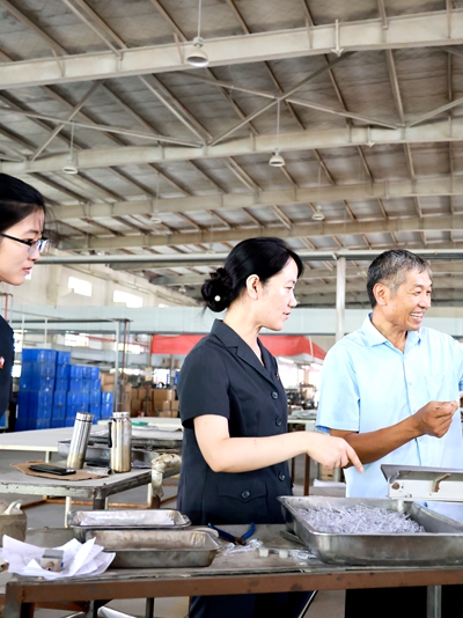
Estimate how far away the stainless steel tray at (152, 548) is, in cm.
113.8
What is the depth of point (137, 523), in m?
1.353
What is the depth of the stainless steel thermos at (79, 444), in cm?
254.9
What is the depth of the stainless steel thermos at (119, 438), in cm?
259.0
